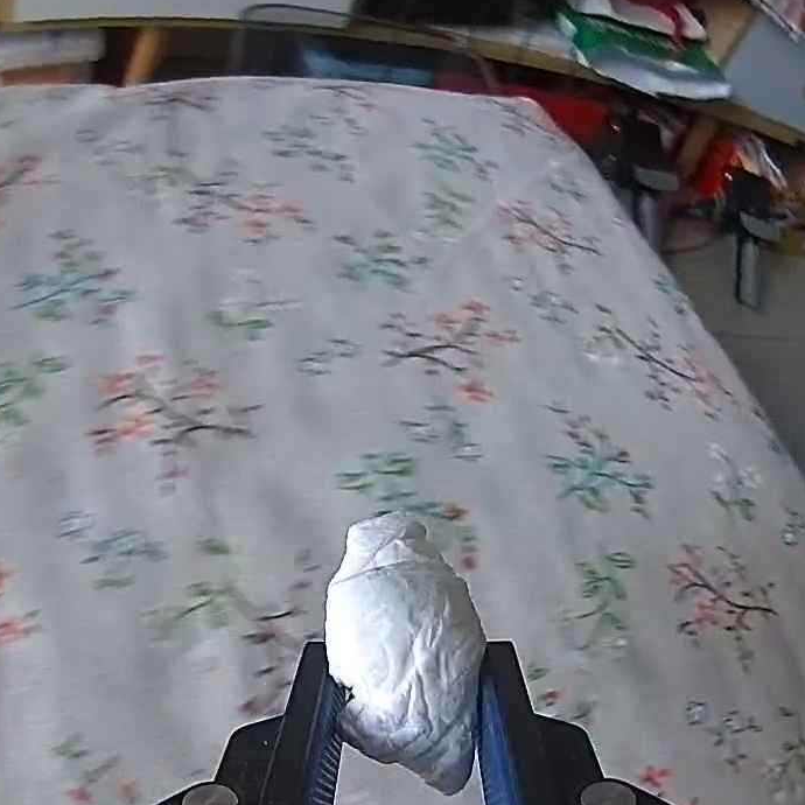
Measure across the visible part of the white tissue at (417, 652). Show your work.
Actual size ≈ 2.7 cm
Opposite edges: (326, 644), (481, 659)
Apparent size = √((481 - 326)² + (659 - 644)²) = 156 px
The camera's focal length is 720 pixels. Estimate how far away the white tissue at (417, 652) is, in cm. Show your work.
Distance = focal length · actual size / apparent size = 720 · 2.7 / 156 = 12.5 cm
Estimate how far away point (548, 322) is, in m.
0.325
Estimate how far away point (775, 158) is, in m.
1.049
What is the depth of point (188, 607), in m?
0.208
